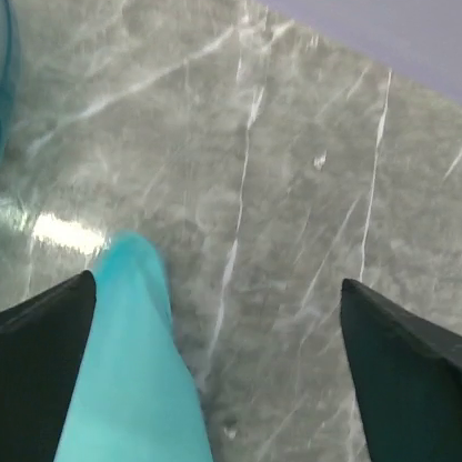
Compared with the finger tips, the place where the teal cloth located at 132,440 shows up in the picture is lower.
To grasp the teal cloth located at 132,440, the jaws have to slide left.
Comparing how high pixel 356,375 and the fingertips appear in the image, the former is lower.
